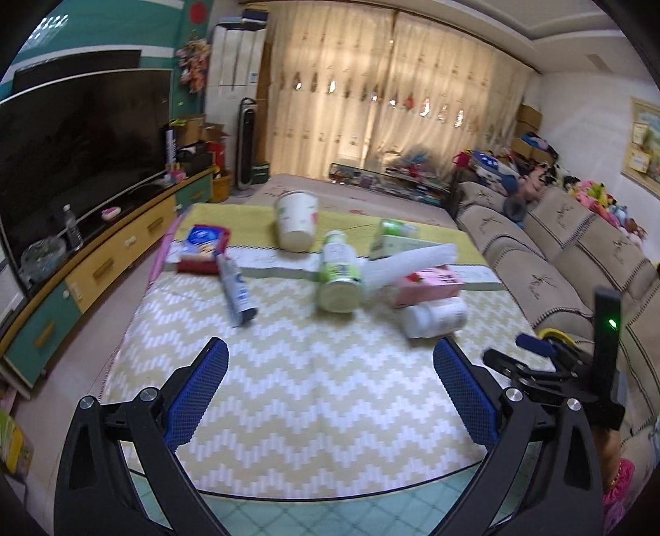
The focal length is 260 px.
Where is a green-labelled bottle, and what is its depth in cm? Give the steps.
Location: (338, 269)
Endpoints: (319, 270), (360, 273)
Size in pixels = √((360 - 319)² + (273 - 270)²) = 41 px
True size ≈ 5.2 cm
Depth = focal length × true size / size in pixels = 260 × 5.2 / 41 = 33.0 cm
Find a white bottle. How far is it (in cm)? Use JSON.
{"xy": [435, 317], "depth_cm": 27.9}
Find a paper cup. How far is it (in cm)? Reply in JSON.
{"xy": [296, 220], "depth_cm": 38.0}
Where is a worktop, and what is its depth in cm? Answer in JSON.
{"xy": [313, 383], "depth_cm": 23.5}
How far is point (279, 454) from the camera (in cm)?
17.2
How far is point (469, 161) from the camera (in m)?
2.169
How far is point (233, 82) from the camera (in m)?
1.797
